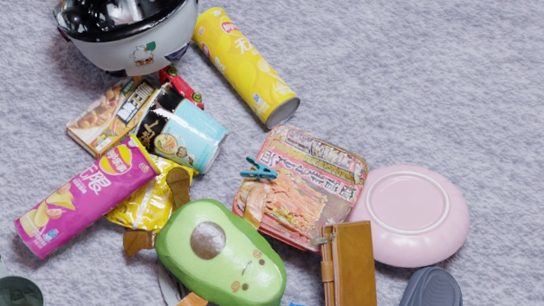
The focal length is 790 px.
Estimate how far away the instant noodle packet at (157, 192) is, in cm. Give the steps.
Opposite edges: (176, 163), (128, 228)
Actual size across the view ≈ 12.0 cm
Size in pixels = sqrt((176 - 128)^2 + (228 - 163)^2) = 81 px
Depth = focal length * actual size / size in pixels = 790 * 12.0 / 81 = 117.0 cm
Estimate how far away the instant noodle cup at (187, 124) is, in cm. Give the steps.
Opposite edges: (147, 112), (218, 152)
Actual size across the view ≈ 12.4 cm
Size in pixels = sqrt((218 - 147)^2 + (152 - 112)^2) = 81 px
Depth = focal length * actual size / size in pixels = 790 * 12.4 / 81 = 120.9 cm
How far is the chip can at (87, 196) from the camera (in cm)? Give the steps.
Opposite edges: (23, 243), (146, 151)
Actual size across the view ≈ 21.7 cm
Size in pixels = sqrt((146 - 23)^2 + (243 - 151)^2) = 154 px
Depth = focal length * actual size / size in pixels = 790 * 21.7 / 154 = 111.3 cm
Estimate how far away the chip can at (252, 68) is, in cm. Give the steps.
Opposite edges: (199, 14), (288, 118)
Actual size across the view ≈ 22.2 cm
Size in pixels = sqrt((288 - 199)^2 + (118 - 14)^2) = 137 px
Depth = focal length * actual size / size in pixels = 790 * 22.2 / 137 = 128.0 cm
